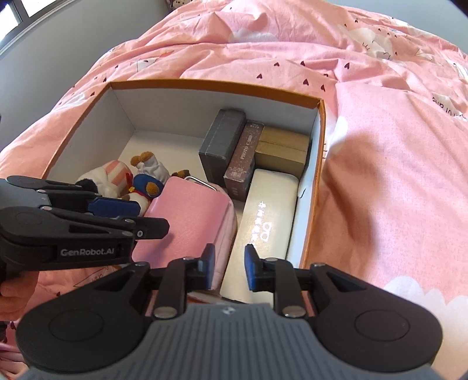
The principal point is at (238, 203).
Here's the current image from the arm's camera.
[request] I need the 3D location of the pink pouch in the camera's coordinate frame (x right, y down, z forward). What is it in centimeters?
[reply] -3.1, 1.9, 22.3
